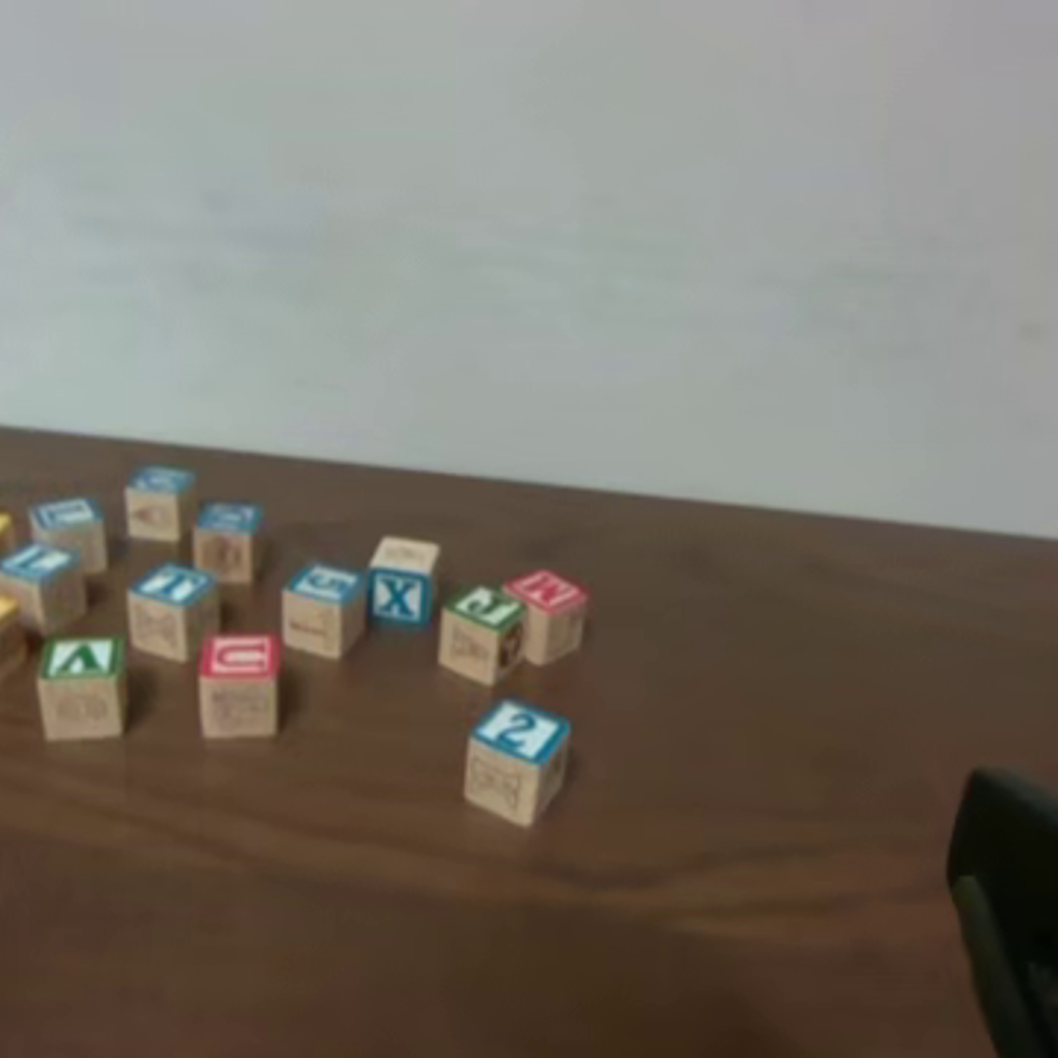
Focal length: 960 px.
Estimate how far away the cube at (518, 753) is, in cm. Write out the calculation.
Physical size ~ 4.2 cm
Edges: (498, 816), (533, 710)
Size in pixels = sqrt((533 - 498)**2 + (816 - 710)**2) = 112 px
Distance = focal length * physical size / size in pixels = 960 * 4.2 / 112 = 36.0 cm
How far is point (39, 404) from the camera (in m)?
0.649
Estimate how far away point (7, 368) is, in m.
0.640
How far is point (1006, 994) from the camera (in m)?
0.087
